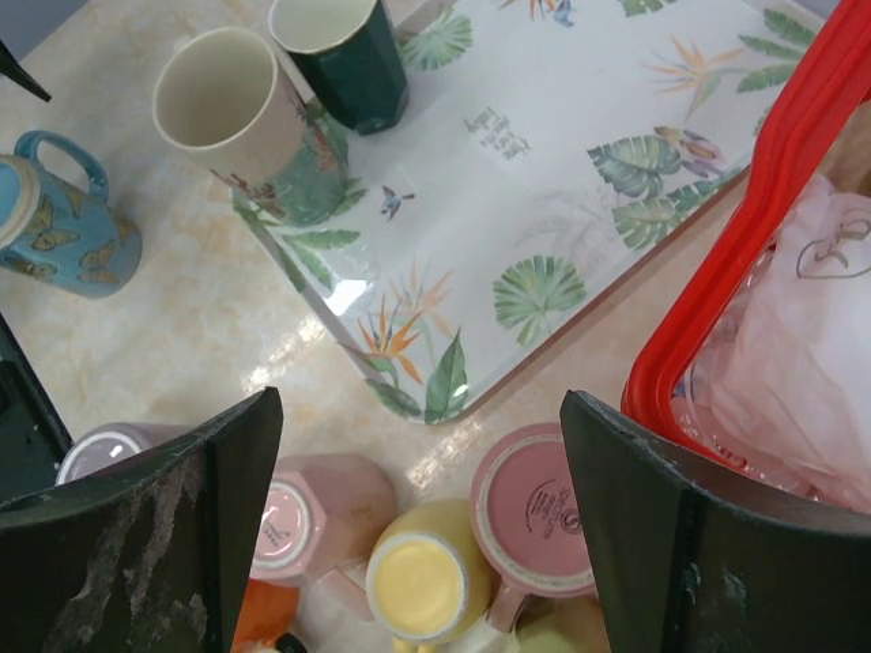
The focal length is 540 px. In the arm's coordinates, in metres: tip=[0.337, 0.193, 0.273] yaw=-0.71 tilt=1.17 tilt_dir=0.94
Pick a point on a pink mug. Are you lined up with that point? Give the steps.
Pink mug: at (527, 529)
Spot straight below the gripper: (487, 457)
Error right in the picture ≈ 0.027 m
Error up in the picture ≈ -0.042 m
Picture right, in the arm's axes = (cos(yaw), sin(yaw)) = (cos(-0.71), sin(-0.71)) = (0.758, -0.652)
Picture up, in the arm's axes = (-sin(yaw), cos(yaw)) = (0.652, 0.758)
Move = error right × picture right + error up × picture up = 0.027 × (0.758, -0.652) + (-0.042) × (0.652, 0.758) = (-0.007, -0.049) m
Goal = tip + move = (0.337, 0.193) + (-0.007, -0.049) = (0.330, 0.144) m
Length of the move = √((-0.007)² + (-0.049)²) = 0.049 m
Lined up (within 0.02 m)? 0.049 ≥ 0.02, so no
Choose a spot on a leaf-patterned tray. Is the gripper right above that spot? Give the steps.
Leaf-patterned tray: at (569, 128)
Spot straight below the gripper: (487, 457)
Error right in the picture ≈ 0.075 m
Error up in the picture ≈ 0.261 m
Picture right, in the arm's axes = (cos(yaw), sin(yaw)) = (cos(-0.71), sin(-0.71)) = (0.758, -0.652)
Picture up, in the arm's axes = (-sin(yaw), cos(yaw)) = (0.652, 0.758)
Move = error right × picture right + error up × picture up = 0.075 × (0.758, -0.652) + 0.261 × (0.652, 0.758) = (0.227, 0.149) m
Goal = tip + move = (0.337, 0.193) + (0.227, 0.149) = (0.564, 0.342) m
Length of the move = √(0.227² + 0.149²) = 0.272 m
Lined up (within 0.02 m)? 0.272 ≥ 0.02, so no
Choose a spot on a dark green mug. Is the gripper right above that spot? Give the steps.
Dark green mug: at (340, 41)
Spot straight below the gripper: (487, 457)
Error right in the picture ≈ -0.083 m
Error up in the picture ≈ 0.269 m
Picture right, in the arm's axes = (cos(yaw), sin(yaw)) = (cos(-0.71), sin(-0.71)) = (0.758, -0.652)
Picture up, in the arm's axes = (-sin(yaw), cos(yaw)) = (0.652, 0.758)
Move = error right × picture right + error up × picture up = -0.083 × (0.758, -0.652) + 0.269 × (0.652, 0.758) = (0.112, 0.258) m
Goal = tip + move = (0.337, 0.193) + (0.112, 0.258) = (0.449, 0.451) m
Length of the move = √(0.112² + 0.258²) = 0.281 m
Lined up (within 0.02 m)? 0.281 ≥ 0.02, so no
